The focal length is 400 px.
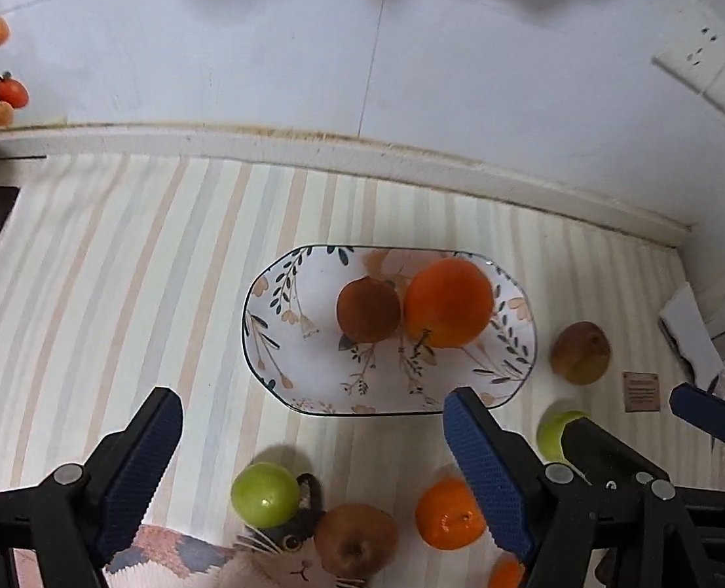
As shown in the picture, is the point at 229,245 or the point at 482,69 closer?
the point at 482,69

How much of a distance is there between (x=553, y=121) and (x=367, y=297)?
0.278m

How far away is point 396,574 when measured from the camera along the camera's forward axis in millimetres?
288

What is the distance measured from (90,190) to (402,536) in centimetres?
50.3

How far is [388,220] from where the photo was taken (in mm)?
436

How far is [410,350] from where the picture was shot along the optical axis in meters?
0.370

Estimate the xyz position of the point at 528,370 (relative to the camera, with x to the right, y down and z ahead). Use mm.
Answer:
(159, 73, 358)

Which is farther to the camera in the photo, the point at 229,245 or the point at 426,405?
the point at 229,245

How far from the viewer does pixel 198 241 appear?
1.278 feet

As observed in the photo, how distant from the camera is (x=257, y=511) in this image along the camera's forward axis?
9.94 inches

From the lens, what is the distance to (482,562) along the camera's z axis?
0.988 ft

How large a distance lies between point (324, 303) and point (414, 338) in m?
0.091

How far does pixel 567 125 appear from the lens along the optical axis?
14.57 inches

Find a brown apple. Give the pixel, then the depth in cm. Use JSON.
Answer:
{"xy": [359, 539], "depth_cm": 24.7}

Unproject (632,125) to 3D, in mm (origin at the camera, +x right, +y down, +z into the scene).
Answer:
(311, -181, 348)

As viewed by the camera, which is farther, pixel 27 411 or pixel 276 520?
pixel 27 411

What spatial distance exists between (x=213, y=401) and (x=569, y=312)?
392 millimetres

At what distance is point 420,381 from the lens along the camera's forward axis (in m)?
0.357
